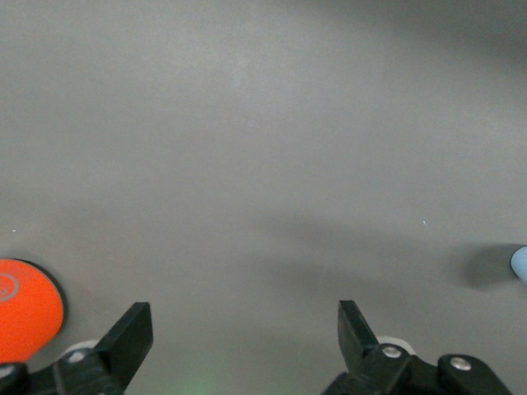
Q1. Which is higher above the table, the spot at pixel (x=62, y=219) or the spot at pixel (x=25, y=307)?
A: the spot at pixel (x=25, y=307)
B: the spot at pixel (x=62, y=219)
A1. A: the spot at pixel (x=25, y=307)

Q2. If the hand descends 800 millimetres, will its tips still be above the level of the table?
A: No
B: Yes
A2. A: No

